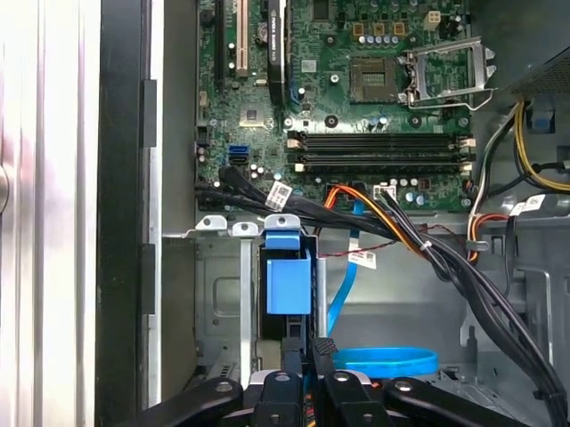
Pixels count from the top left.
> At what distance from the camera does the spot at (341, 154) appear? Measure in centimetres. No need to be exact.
I'd estimate 31 centimetres.
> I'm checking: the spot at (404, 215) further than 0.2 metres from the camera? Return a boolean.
True
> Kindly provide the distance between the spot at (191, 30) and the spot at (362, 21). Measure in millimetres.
About 153 millimetres apart.
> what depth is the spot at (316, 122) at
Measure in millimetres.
The spot at (316, 122) sits about 315 millimetres away.
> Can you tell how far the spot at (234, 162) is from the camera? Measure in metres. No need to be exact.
Roughly 0.31 metres from the viewpoint.
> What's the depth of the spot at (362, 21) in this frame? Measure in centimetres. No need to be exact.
The camera is 32 centimetres from the spot at (362, 21).
